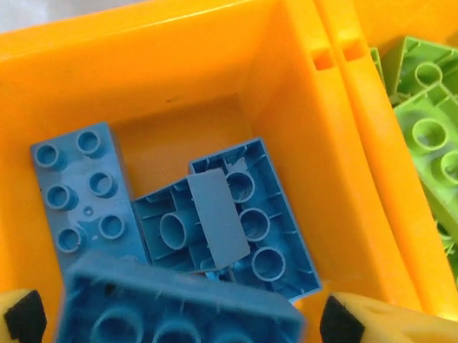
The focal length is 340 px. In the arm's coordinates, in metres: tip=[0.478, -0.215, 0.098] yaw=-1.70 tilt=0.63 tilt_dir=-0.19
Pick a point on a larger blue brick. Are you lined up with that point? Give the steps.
Larger blue brick: at (78, 165)
Going straight down, the gripper lands at: (180, 303)
Offset right in the image ≈ -0.038 m
Offset up in the image ≈ 0.047 m
Image right, in the arm's axes = (cos(yaw), sin(yaw)) = (cos(-1.70), sin(-1.70)) = (-0.129, -0.992)
Image up, in the arm's axes = (-sin(yaw), cos(yaw)) = (0.992, -0.129)
Move = offset right × image right + offset up × image up = -0.038 × (-0.129, -0.992) + 0.047 × (0.992, -0.129) = (0.052, 0.032) m
Goal = tip + move = (0.478, -0.215) + (0.052, 0.032) = (0.530, -0.183) m
Length of the move = √(0.052² + 0.032²) = 0.061 m
Lined up (within 0.02 m)? 0.061 ≥ 0.02, so no
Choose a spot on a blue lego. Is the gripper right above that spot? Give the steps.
Blue lego: at (268, 265)
Going straight down, the gripper lands at: (180, 303)
Offset right in the image ≈ 0.033 m
Offset up in the image ≈ 0.009 m
Image right, in the arm's axes = (cos(yaw), sin(yaw)) = (cos(-1.70), sin(-1.70)) = (-0.129, -0.992)
Image up, in the arm's axes = (-sin(yaw), cos(yaw)) = (0.992, -0.129)
Move = offset right × image right + offset up × image up = 0.033 × (-0.129, -0.992) + 0.009 × (0.992, -0.129) = (0.005, -0.034) m
Goal = tip + move = (0.478, -0.215) + (0.005, -0.034) = (0.483, -0.249) m
Length of the move = √(0.005² + (-0.034)²) = 0.034 m
Lined up (within 0.02 m)? 0.034 ≥ 0.02, so no
